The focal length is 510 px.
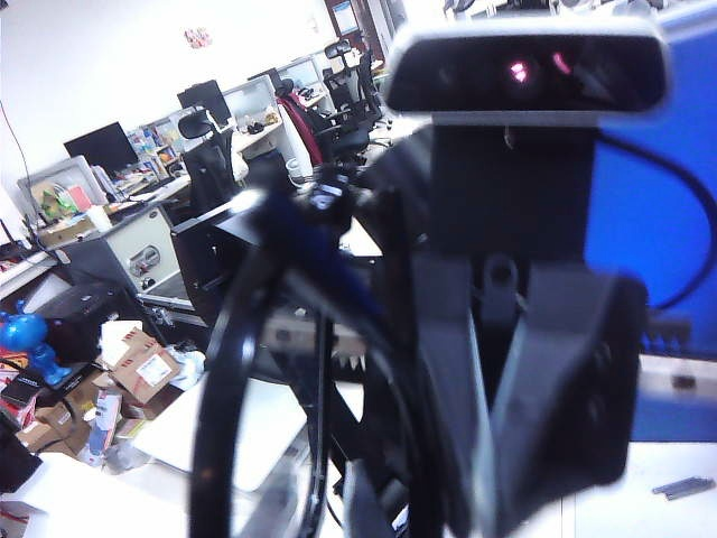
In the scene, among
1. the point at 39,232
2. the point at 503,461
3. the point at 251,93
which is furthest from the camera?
the point at 251,93

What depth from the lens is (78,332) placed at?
2.388m

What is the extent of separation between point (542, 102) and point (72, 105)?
13.223 feet

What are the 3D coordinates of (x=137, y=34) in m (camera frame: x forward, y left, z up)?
(3.984, 1.773, 1.814)

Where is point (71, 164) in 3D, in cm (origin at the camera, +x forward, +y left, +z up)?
(315.2, 180.9, 63.5)

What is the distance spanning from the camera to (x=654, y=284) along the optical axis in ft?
1.629

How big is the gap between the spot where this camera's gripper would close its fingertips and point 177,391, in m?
2.386

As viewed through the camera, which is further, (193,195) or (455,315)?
(193,195)

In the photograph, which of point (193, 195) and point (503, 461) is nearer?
point (503, 461)

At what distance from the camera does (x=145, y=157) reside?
12.240 feet

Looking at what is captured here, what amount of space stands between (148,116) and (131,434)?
8.671ft

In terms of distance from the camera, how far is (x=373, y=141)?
4725mm

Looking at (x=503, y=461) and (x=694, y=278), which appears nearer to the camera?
(x=503, y=461)

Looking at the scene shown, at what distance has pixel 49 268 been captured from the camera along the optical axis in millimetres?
2805

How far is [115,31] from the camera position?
12.549 ft

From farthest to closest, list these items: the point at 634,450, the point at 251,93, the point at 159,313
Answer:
the point at 251,93 → the point at 159,313 → the point at 634,450

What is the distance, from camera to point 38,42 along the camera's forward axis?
3.336 meters

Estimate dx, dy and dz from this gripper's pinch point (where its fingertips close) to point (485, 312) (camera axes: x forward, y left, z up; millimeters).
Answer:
(52, -44, 24)

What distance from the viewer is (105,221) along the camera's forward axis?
2.763m

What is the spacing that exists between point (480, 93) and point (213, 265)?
0.347 m

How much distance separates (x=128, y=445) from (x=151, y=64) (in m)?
3.092

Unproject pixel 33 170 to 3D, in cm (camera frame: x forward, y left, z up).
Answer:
(317.1, 205.8, 59.8)

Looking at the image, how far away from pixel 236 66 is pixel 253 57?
275 mm

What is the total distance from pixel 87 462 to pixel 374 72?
4.565 m

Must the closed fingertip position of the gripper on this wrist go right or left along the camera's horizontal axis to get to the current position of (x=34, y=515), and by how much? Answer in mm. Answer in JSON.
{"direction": "left", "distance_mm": 445}

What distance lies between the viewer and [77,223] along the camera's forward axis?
8.961ft

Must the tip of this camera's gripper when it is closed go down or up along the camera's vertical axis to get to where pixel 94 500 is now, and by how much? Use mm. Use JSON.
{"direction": "down", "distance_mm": 284}
